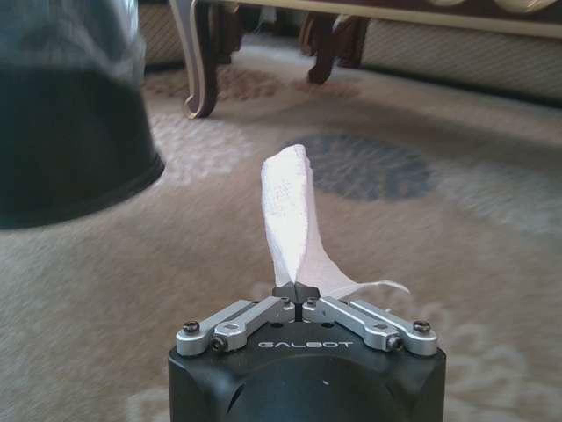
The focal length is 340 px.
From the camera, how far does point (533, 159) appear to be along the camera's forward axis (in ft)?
3.046

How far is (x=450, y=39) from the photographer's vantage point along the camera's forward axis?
60.24 inches

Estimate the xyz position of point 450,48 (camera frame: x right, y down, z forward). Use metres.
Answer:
(0.779, -0.740, 1.532)

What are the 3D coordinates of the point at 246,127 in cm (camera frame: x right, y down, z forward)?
(-8.6, -24.4, 97.4)

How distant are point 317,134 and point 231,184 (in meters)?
0.379

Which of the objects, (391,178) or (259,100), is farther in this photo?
(259,100)

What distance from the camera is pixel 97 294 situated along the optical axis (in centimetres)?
42.8

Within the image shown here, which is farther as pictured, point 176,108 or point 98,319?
point 176,108

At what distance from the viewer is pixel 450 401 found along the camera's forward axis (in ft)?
1.131

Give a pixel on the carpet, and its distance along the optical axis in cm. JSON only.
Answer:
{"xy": [421, 238], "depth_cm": 58.0}

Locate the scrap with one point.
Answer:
(289, 212)

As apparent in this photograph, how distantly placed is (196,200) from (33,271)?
10.59 inches

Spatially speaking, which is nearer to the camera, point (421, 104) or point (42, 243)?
point (42, 243)

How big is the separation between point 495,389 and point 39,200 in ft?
1.644

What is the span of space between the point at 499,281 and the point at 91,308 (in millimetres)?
558

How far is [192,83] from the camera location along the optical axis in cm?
96.2

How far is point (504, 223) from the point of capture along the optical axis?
638 millimetres

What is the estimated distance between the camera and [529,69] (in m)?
1.389

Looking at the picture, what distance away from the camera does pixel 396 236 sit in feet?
1.912
